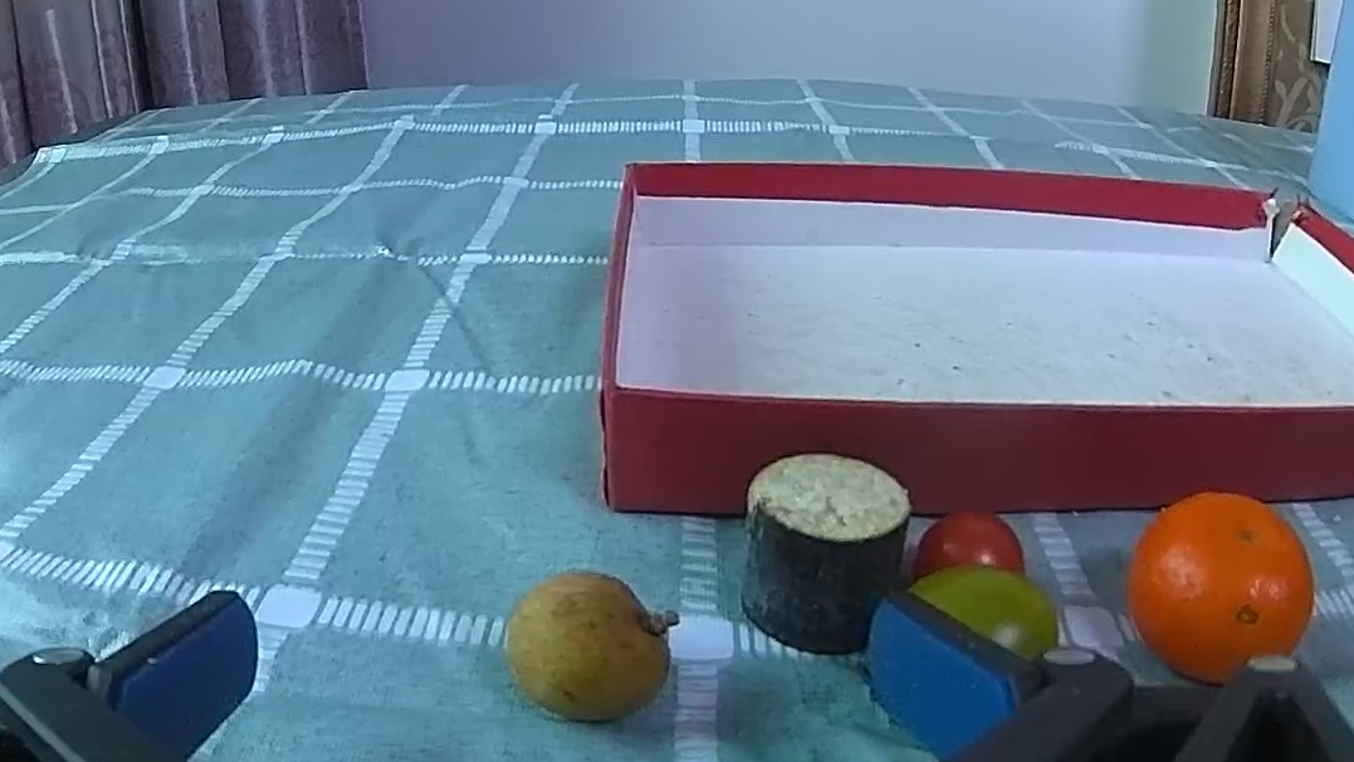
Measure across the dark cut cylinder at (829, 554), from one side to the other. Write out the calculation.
Physical span ≈ 3.1 cm
Edges: (747, 548), (902, 560)
Span in the image = √((902 − 747)² + (560 − 548)²) = 155 px
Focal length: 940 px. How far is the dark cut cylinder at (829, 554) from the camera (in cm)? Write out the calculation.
Depth = focal length × physical span ÷ span in the image = 940 × 3.1 ÷ 155 = 18.8 cm
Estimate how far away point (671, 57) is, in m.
1.220
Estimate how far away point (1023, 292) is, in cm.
32.7
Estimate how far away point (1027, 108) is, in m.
0.637
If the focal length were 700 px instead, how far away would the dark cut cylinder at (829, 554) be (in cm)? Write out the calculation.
Depth = focal length × physical span ÷ span in the image = 700 × 3.1 ÷ 155 = 14.0 cm
